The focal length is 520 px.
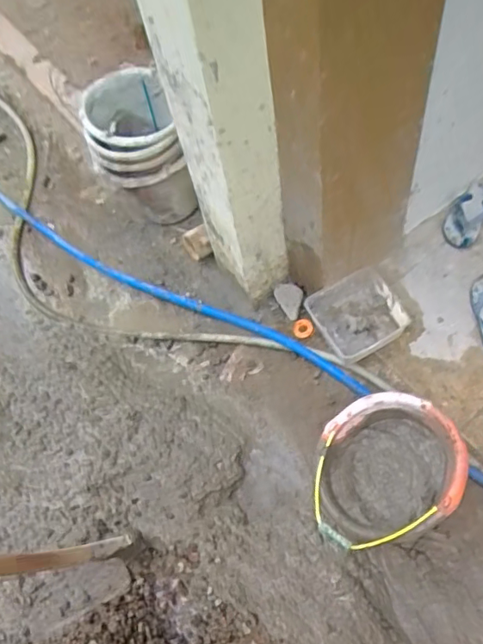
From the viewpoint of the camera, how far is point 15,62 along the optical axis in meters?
2.164

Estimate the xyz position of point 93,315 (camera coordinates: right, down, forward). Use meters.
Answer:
(-0.414, 0.008, 1.601)

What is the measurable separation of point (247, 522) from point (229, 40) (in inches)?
36.43

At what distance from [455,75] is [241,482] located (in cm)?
99.5

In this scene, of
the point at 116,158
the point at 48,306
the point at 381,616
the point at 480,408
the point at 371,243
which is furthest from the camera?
the point at 48,306

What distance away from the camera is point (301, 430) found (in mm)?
1262

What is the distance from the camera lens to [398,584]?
0.994m

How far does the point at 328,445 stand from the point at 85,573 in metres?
0.590

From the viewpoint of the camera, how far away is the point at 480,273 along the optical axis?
1397mm

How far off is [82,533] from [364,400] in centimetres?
66.8

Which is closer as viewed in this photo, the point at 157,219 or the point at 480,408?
the point at 480,408

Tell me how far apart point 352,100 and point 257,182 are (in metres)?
0.263

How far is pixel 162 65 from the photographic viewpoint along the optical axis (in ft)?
3.403

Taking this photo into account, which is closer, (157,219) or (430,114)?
(430,114)

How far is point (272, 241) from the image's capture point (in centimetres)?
133.6

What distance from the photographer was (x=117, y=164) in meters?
1.491

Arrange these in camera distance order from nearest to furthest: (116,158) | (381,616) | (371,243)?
(381,616)
(371,243)
(116,158)

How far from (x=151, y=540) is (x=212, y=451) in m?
0.253

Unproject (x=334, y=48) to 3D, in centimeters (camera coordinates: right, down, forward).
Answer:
(15.5, -40.3, 90.8)

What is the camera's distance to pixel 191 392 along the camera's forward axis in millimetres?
1413

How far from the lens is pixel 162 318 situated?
155.7cm

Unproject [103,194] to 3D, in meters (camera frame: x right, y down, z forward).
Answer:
(-0.415, -0.365, 1.840)

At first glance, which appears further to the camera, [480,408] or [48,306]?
[48,306]
